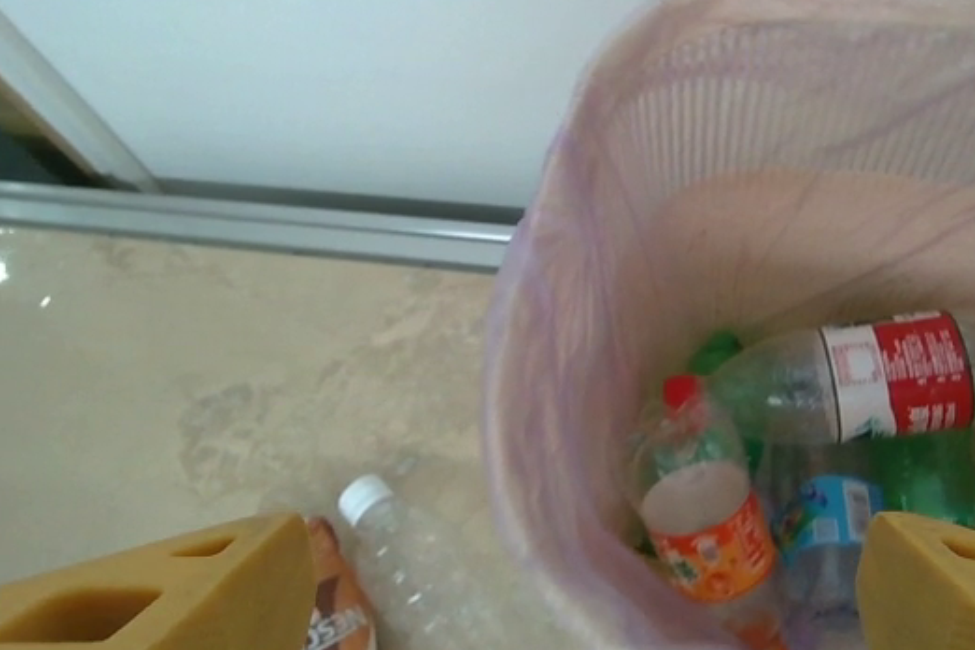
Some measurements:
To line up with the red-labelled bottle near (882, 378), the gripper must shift right.
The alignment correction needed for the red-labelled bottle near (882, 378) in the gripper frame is 14.9cm to the right and 13.8cm down.
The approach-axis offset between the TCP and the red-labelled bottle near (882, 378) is 24.2cm.
